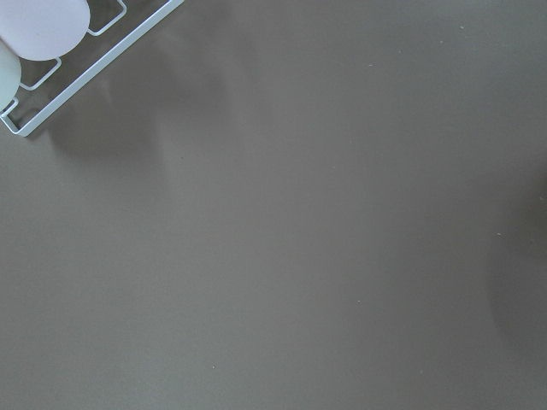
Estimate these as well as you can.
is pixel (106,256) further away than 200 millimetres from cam Yes
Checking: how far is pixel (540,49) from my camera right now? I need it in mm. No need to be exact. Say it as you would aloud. Three hundred ninety-four millimetres
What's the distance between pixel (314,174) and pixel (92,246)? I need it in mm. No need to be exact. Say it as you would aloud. Two hundred thirty-eight millimetres
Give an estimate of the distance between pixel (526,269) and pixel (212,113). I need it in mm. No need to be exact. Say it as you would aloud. Three hundred forty-eight millimetres
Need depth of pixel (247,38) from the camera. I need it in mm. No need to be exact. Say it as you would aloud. Four hundred seven millimetres
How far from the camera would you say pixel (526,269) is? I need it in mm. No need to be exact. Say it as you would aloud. Three hundred eighty-eight millimetres
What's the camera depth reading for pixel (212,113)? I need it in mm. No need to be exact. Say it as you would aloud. Four hundred seven millimetres
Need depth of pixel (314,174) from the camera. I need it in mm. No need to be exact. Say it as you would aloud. Four hundred millimetres
